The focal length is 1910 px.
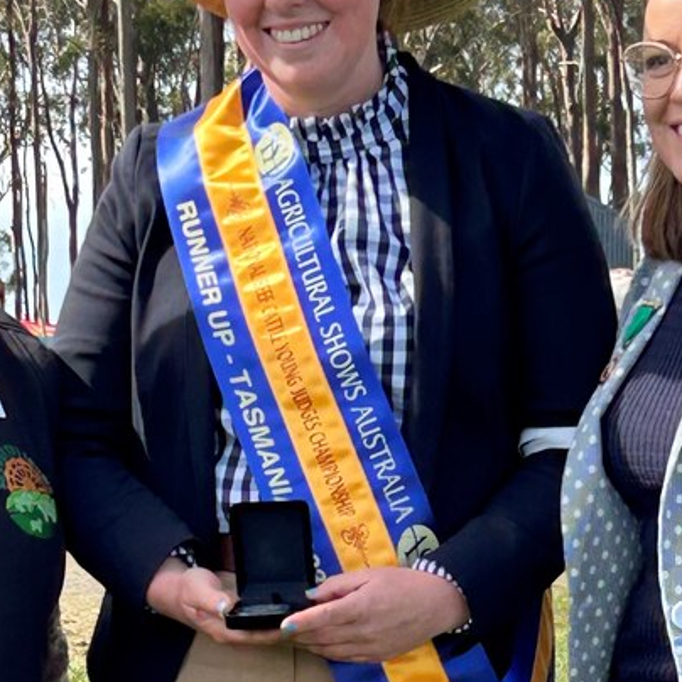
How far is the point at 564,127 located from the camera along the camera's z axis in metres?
36.2

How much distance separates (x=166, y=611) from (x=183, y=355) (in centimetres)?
36

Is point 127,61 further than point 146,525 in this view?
Yes

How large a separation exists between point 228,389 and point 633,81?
652 mm

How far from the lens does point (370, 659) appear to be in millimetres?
2445

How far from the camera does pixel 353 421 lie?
251 centimetres

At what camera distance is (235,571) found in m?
2.43

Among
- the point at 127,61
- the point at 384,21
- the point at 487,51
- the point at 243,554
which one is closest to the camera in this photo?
the point at 243,554

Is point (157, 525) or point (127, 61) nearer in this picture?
point (157, 525)

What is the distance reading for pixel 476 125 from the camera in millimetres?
2622

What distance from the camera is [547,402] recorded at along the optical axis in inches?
99.7

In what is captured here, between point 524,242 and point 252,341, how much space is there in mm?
383

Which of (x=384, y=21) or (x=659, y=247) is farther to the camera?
(x=384, y=21)

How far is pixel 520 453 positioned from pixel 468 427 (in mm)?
88

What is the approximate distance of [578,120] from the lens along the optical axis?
32.9 metres

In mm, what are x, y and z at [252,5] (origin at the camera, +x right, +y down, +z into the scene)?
(-119, -446, 2565)

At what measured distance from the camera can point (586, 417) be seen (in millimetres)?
2330

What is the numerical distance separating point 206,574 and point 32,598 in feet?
0.80

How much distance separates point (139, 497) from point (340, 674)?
1.14 ft

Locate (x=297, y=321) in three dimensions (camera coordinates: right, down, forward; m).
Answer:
(-0.06, -0.03, 2.54)

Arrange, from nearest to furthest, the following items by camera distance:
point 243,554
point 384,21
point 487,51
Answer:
point 243,554
point 384,21
point 487,51

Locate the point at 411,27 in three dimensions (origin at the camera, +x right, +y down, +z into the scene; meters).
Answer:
(0.11, -0.48, 2.97)

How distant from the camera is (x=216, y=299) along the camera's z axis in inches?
102
